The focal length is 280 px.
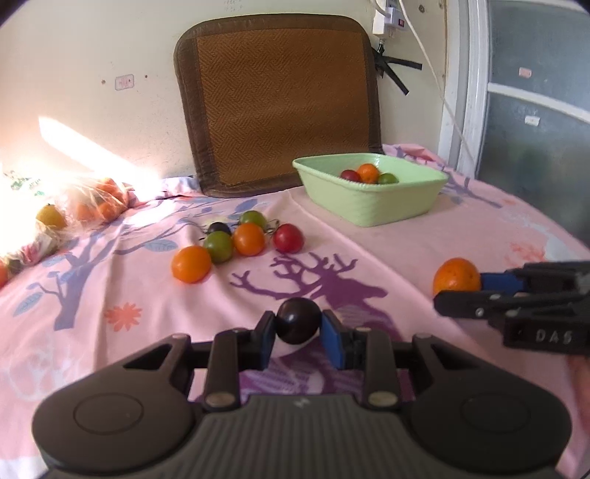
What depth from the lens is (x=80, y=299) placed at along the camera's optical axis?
185 millimetres

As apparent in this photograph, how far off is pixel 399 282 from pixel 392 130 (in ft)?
1.674

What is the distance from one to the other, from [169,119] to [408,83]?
0.541 metres

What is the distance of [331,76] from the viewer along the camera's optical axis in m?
0.447

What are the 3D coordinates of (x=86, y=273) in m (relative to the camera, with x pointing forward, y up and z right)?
(0.216, -0.020, -0.219)

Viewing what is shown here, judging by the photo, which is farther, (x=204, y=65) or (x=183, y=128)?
(x=183, y=128)

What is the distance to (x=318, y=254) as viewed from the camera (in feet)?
0.844

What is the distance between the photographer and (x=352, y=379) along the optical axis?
0.468 feet

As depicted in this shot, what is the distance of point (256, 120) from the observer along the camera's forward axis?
0.439 metres

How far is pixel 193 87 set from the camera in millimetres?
369

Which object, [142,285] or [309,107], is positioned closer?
[142,285]

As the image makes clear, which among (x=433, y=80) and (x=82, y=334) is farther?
(x=433, y=80)

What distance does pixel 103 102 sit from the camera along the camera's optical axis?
0.316 m

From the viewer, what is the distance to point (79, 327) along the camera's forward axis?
157mm

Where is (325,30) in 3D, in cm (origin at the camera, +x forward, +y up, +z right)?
(39.1, 42.1, 4.5)

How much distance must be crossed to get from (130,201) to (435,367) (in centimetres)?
48.5

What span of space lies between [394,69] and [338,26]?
7.19 inches
